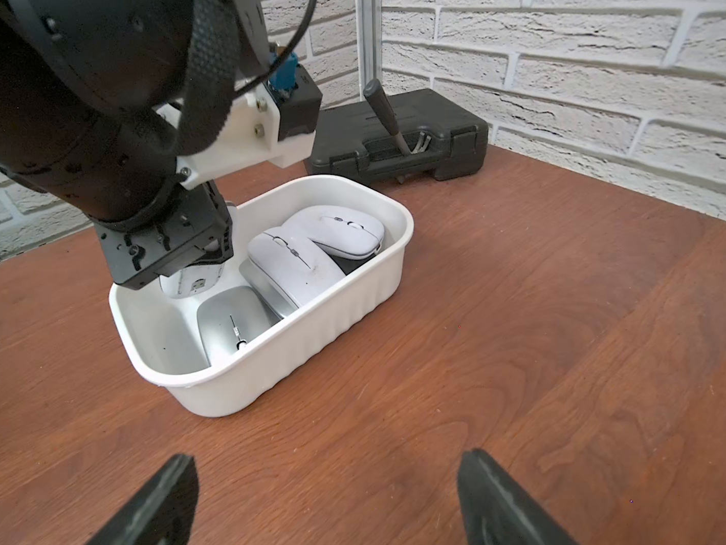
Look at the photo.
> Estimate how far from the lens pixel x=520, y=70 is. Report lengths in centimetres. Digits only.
51.5
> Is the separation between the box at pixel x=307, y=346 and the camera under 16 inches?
Yes.
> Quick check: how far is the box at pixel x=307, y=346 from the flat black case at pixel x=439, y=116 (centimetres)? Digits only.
36.6
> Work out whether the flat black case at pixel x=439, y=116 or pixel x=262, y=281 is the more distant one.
flat black case at pixel x=439, y=116
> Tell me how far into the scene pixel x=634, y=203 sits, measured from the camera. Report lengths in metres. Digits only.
0.413
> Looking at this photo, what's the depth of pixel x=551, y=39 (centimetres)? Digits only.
46.9
